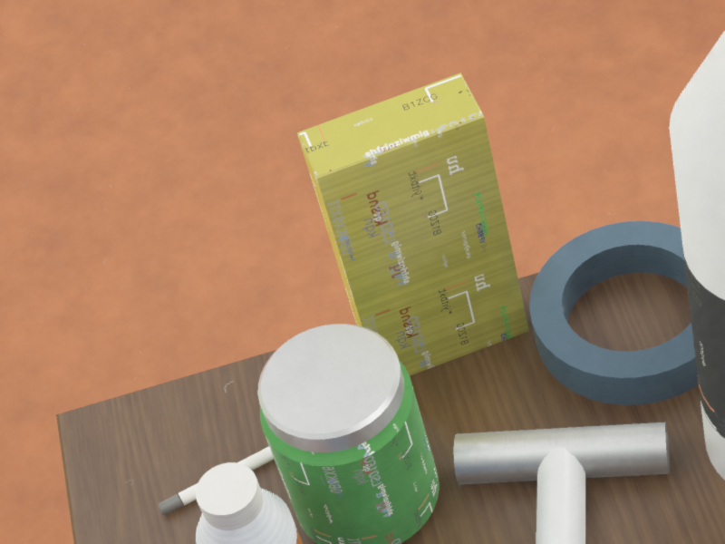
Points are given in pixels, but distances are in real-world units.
The spot at 522,238 and the spot at 402,188 are 106.8 centimeters apart.
The spot at 403,3 appears at a camera distance of 235.6 centimeters.
From the viewpoint of this photo, the hammer at 562,466 is 103.4 centimeters away.
